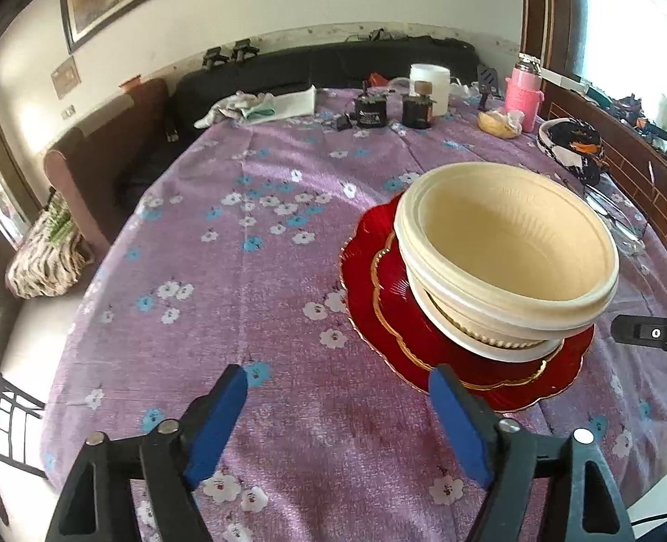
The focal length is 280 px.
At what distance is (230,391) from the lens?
0.093 metres

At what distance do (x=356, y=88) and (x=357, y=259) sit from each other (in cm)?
147.9

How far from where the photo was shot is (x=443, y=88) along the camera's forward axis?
1.549 ft

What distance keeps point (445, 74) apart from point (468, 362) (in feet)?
1.892

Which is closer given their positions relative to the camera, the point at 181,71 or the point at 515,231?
the point at 515,231

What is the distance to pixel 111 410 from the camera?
0.170 metres

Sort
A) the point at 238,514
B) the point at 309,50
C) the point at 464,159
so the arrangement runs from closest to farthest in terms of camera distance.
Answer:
1. the point at 238,514
2. the point at 464,159
3. the point at 309,50

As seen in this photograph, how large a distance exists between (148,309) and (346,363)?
0.684 ft

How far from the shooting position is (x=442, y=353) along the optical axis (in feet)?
0.540

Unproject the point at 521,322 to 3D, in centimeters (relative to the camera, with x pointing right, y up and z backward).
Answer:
(8.2, -2.1, -10.2)

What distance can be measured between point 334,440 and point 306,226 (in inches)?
8.42

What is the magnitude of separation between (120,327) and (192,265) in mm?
106

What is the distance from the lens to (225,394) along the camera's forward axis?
0.289 feet

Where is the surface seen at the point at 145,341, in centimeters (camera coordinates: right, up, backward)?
(-17.8, -6.3, -21.9)

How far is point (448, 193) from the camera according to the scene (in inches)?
7.36

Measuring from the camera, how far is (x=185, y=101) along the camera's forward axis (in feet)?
4.277

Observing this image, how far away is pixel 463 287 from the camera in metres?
0.117

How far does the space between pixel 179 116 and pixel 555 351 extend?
190.8 centimetres

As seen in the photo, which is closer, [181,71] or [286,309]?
[286,309]

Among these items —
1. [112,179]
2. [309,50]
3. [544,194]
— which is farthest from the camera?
[309,50]

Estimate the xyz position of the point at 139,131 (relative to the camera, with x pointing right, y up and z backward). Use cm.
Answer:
(-107.4, 79.4, -115.3)

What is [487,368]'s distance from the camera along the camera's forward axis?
0.153 m

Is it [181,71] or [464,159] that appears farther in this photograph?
[181,71]
